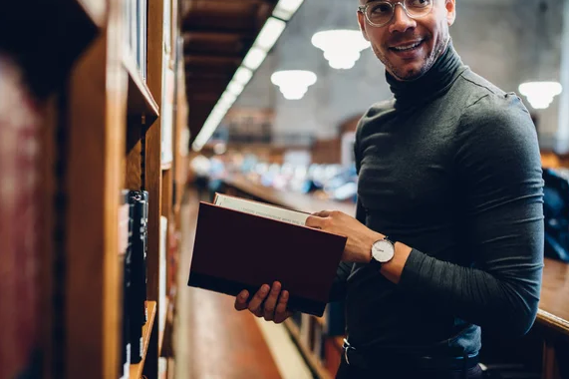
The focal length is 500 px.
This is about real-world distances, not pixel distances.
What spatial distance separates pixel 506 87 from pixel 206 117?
15668mm

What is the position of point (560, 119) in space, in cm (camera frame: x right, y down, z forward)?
(1024, -261, 1849)

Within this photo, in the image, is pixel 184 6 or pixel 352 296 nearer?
pixel 352 296

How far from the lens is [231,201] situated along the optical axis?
42.7 inches

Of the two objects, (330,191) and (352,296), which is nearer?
(352,296)

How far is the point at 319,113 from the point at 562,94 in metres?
9.81

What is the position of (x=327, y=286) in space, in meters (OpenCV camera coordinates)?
(0.09, 0.21, 1.06)

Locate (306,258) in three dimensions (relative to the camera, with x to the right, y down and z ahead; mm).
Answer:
(45, 142, 1030)

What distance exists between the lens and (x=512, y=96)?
39.9 inches

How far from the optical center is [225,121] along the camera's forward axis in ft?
78.6

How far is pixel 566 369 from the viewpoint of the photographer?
1.45 meters

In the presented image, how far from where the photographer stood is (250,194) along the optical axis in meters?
6.91

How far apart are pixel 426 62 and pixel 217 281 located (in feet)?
2.20

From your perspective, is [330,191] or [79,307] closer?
[79,307]

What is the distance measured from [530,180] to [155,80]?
95 cm

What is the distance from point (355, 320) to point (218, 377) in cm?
219

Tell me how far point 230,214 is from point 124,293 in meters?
0.30

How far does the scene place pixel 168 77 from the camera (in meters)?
1.84

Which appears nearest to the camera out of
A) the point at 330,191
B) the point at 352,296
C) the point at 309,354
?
the point at 352,296

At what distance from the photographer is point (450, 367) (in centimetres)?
107

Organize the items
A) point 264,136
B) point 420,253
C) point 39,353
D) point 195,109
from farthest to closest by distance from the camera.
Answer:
point 264,136
point 195,109
point 420,253
point 39,353

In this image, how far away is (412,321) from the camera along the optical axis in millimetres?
1089

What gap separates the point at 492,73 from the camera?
2106 cm
